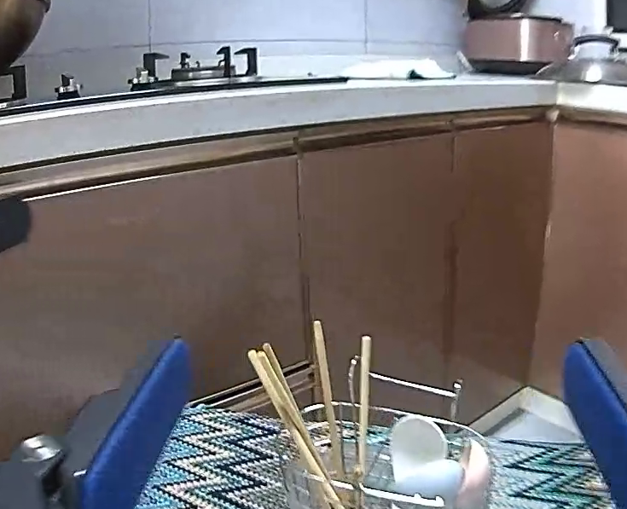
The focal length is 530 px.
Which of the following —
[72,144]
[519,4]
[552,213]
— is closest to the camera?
[72,144]

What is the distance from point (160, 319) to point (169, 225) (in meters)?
0.114

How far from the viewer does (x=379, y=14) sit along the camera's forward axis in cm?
132.3

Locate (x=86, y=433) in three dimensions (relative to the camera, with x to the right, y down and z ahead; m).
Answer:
(-0.045, 0.035, 0.092)

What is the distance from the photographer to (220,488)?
0.465 metres

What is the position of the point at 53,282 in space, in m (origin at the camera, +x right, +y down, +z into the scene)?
(-0.280, 0.036, 0.517)

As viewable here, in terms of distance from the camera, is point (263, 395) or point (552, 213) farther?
point (552, 213)

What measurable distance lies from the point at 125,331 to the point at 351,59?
100.5 cm

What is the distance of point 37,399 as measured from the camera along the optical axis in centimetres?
53.9

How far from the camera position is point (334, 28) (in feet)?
4.153

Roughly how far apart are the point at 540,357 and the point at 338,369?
0.592m

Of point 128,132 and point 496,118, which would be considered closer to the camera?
point 128,132

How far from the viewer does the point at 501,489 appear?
1.421ft

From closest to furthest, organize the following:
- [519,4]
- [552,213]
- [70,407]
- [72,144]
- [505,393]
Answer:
[72,144] < [70,407] < [552,213] < [505,393] < [519,4]

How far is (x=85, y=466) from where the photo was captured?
0.083 metres

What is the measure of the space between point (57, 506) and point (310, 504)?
11.79 inches

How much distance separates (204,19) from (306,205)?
0.652 meters

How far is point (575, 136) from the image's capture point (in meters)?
0.922

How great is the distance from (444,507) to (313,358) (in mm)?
487

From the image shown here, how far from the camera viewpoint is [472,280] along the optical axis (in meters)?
0.931

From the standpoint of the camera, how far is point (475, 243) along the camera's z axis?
0.909 meters

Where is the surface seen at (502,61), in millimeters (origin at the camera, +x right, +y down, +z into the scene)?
(514, -525, 1305)

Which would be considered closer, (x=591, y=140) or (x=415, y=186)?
(x=415, y=186)
